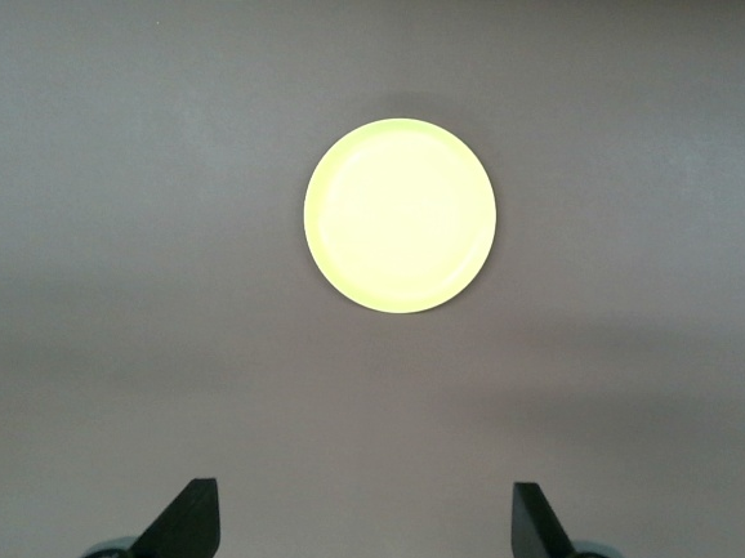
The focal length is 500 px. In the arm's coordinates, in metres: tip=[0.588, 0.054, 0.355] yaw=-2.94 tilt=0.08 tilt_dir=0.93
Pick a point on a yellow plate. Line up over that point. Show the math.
Yellow plate: at (398, 206)
Where the gripper would land: (409, 312)
Offset right in the image ~ -0.009 m
Offset up in the image ~ 0.106 m
Image right, in the arm's axes = (cos(yaw), sin(yaw)) = (cos(-2.94), sin(-2.94)) = (-0.980, -0.200)
Image up, in the arm's axes = (-sin(yaw), cos(yaw)) = (0.200, -0.980)
Move = offset right * image right + offset up * image up = -0.009 * (-0.980, -0.200) + 0.106 * (0.200, -0.980) = (0.030, -0.102) m
New position = tip + move = (0.588, 0.054) + (0.030, -0.102) = (0.618, -0.048) m
Distance to move = sqrt(0.030**2 + (-0.102)**2) = 0.106 m
Lined up already (within 0.02 m)? 0.106 >= 0.02, so no
